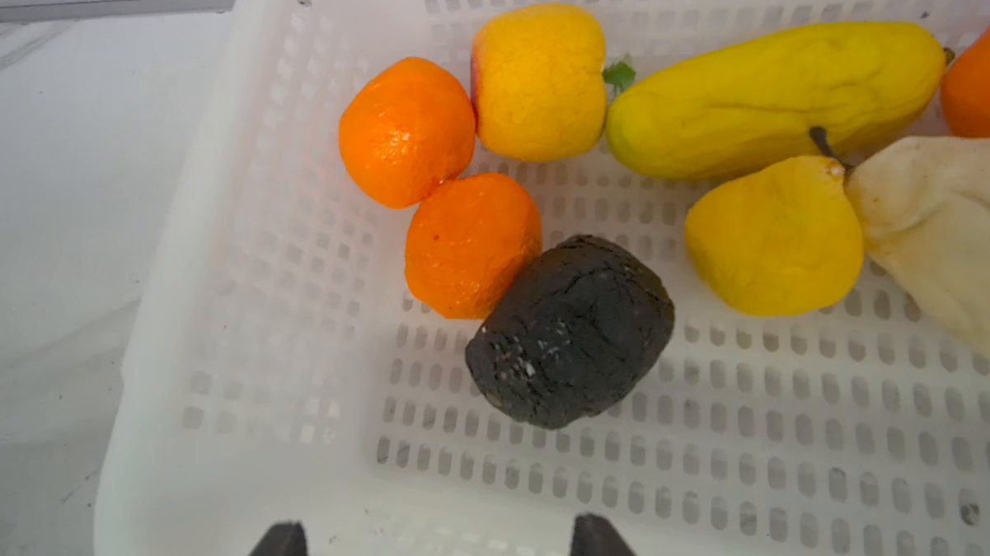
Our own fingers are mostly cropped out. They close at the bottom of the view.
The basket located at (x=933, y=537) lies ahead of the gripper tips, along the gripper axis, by 6.0 cm.
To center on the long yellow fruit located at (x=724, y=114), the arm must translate right.
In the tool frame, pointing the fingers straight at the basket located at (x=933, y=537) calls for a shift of 17.1 cm to the right and 8.4 cm down.
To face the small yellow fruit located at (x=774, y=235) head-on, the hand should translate 11.6 cm to the right and 0.3 cm up.
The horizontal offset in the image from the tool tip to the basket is 17.1 cm to the right.
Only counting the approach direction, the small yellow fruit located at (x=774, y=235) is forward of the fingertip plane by 10.1 cm.
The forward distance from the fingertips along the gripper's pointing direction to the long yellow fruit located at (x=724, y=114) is 14.1 cm.
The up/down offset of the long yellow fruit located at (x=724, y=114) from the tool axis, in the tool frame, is 3.0 cm up.
